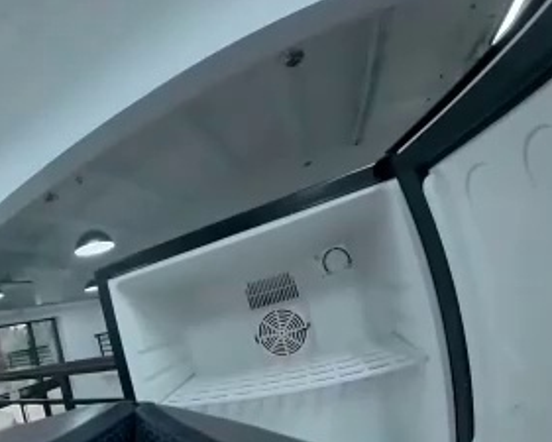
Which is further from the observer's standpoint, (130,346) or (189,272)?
(189,272)

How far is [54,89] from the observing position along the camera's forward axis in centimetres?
141.4

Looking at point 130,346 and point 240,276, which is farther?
point 240,276

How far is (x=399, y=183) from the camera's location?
312 mm

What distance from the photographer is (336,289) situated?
1.729ft

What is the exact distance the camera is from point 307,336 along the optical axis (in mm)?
513

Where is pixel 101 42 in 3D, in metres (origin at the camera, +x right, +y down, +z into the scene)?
(-0.888, -1.084, 1.404)

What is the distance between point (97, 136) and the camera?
1335 mm

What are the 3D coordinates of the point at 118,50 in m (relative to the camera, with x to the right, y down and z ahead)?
(-0.749, -0.964, 1.364)

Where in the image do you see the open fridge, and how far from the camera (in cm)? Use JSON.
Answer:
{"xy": [295, 340], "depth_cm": 51.0}

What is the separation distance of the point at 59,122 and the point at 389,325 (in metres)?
1.773

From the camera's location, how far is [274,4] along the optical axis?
49.41 inches

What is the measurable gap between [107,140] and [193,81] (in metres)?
0.558

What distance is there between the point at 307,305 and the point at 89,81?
1.627 m

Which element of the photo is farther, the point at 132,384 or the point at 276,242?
the point at 276,242

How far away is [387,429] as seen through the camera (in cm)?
48.2

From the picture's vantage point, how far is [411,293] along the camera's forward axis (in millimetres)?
359

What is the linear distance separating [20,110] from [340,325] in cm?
219.2
